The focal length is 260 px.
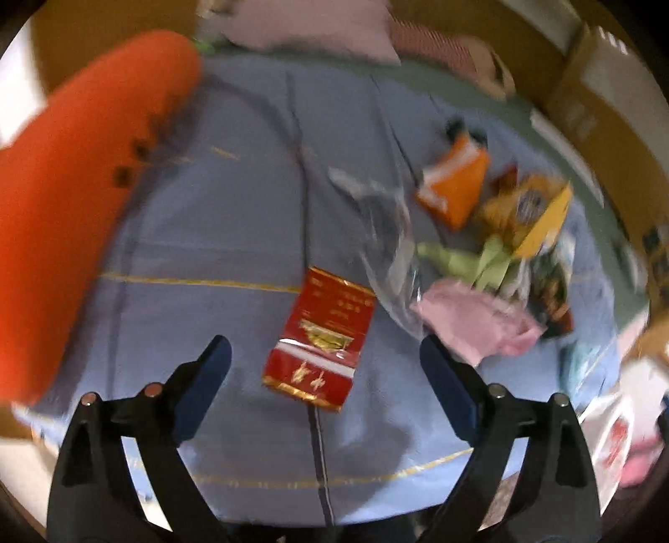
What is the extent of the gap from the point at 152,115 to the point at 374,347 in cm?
29.8

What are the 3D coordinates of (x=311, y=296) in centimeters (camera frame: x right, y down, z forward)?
(-0.9, 2.0, 18.4)

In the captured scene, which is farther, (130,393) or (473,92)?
(473,92)

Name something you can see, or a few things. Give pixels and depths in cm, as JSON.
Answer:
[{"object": "blue blanket", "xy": [217, 234], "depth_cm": 21.5}, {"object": "pink bag", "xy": [472, 322], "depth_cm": 17.7}, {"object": "red cigarette pack", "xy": [322, 338], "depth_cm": 17.1}]

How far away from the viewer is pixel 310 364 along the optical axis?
0.529 ft

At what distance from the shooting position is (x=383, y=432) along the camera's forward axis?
0.164 meters

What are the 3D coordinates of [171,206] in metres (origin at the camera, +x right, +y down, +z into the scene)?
(-0.149, -0.061, 0.214)

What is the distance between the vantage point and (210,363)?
90 millimetres

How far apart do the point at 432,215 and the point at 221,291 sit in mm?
231

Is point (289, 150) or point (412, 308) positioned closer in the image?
point (412, 308)

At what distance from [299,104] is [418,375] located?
391 millimetres

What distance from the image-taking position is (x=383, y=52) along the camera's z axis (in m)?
0.518

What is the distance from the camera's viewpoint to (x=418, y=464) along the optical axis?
15.2 cm

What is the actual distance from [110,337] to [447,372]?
238 mm

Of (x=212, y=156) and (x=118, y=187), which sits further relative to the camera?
(x=212, y=156)

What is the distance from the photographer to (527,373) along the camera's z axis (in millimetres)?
203

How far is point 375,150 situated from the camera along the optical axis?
310 millimetres

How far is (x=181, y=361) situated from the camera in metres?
0.163
